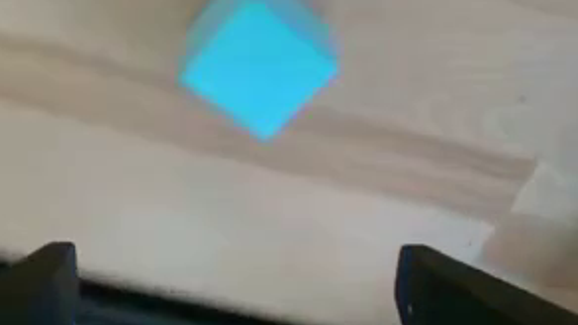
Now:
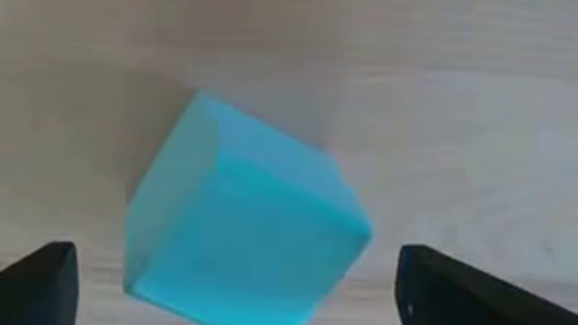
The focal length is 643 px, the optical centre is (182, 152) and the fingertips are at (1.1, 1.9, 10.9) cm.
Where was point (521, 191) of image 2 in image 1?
[460, 76]
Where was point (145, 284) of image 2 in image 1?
[187, 76]
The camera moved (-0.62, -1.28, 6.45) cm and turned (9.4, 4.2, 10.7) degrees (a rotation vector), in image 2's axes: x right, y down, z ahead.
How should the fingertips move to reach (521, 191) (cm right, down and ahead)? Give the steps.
Match in image 1: (460, 76)
Lens distortion: small
Corrected for the turn = (460, 76) rotated by (-9.4, -4.2, -10.7) degrees = (395, 138)
Parallax in x = 395 - 521 = -126 px
Pixels from centre = 395 - 182 = 213 px
Depth = (focal length · move right - pixels from centre · move ahead) / parallax = (643 · (-0.62) - 213 · 6.45) / (-126) = (-398.66 - 1373.85) / (-126) = -1772.51 / (-126) = 14.1 cm
Right of the camera = (x - centre x) · depth / focal length = (521 - 182) · 14.1 / 643 = 7.4 cm
Down from the camera = (y - centre y) · depth / focal length = (191 - 152) · 14.1 / 643 = 0.9 cm
Offset = (right, down, depth) - fingertips = (7.4, 0.9, 14.1) - (1.1, 1.9, 10.9) = (6.3, -1.0, 3.2) cm
Would closing now pinch that exact spot? no
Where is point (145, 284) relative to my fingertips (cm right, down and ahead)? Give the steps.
Match in image 1: (187, 76)
Lens distortion: small
Corrected for the turn = (187, 76) rotated by (-9.4, -4.2, -10.7) degrees = (136, 186)
Parallax in y = 186 - 284 = -98 px
Pixels from centre = 186 - 152 = 34 px
Depth = (focal length · move down - pixels from centre · move ahead) / parallax = (643 · (-1.28) - 34 · 6.45) / (-98) = (-823.04 - 219.3) / (-98) = -1042.34 / (-98) = 10.6 cm
Right of the camera = (x - centre x) · depth / focal length = (145 - 182) · 10.6 / 643 = -0.6 cm
Down from the camera = (y - centre y) · depth / focal length = (284 - 152) · 10.6 / 643 = 2.2 cm
Offset = (right, down, depth) - fingertips = (-0.6, 2.2, 10.6) - (1.1, 1.9, 10.9) = (-1.7, 0.3, -0.3) cm
Would closing now pinch that exact spot? yes
